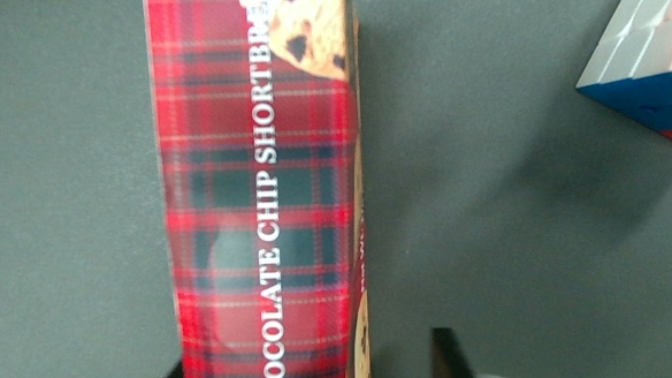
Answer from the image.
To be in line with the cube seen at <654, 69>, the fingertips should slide 97 millimetres to the right.
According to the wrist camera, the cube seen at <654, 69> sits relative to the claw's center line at 93 millimetres up.
